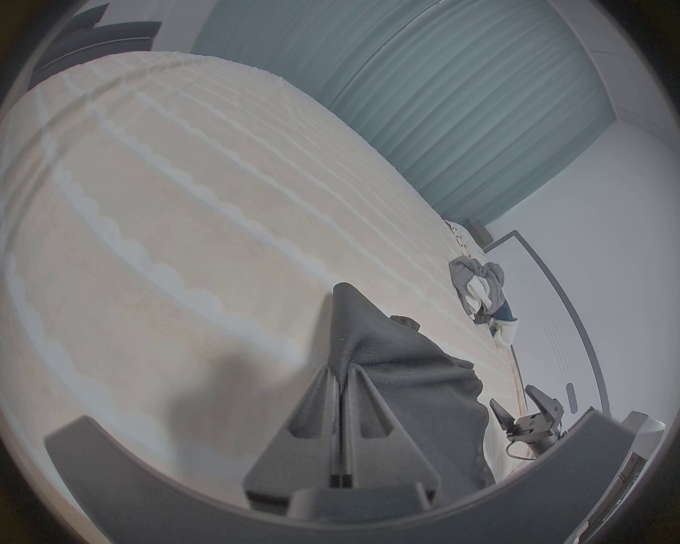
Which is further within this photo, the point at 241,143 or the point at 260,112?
the point at 260,112

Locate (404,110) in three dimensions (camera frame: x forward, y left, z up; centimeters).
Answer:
(102.4, -47.8, 117.8)

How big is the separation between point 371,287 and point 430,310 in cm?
14.4

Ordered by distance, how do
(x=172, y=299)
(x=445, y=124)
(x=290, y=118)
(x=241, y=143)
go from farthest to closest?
(x=445, y=124), (x=290, y=118), (x=241, y=143), (x=172, y=299)

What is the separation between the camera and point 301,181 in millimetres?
231

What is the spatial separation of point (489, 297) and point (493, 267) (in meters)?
0.14

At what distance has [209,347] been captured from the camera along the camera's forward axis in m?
0.09

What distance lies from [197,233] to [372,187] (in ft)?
1.35

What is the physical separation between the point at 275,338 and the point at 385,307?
0.14 metres

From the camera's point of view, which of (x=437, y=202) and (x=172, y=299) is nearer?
(x=172, y=299)

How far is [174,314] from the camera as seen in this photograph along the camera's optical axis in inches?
3.14

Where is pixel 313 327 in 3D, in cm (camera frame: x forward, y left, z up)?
(13.7, 2.0, -4.2)

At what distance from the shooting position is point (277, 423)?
85 millimetres

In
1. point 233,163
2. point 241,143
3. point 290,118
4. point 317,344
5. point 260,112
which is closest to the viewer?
point 317,344

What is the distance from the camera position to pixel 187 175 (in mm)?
122

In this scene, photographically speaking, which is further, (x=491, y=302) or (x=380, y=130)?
(x=380, y=130)

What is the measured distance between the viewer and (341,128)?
0.71 metres

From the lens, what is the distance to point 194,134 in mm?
146

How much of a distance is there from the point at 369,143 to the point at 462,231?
38.09 inches

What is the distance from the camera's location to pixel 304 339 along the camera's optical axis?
0.13 meters

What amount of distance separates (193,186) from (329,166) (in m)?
0.26

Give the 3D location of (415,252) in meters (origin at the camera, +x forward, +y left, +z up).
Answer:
(0.380, -0.164, 0.043)

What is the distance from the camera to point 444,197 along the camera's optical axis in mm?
1406
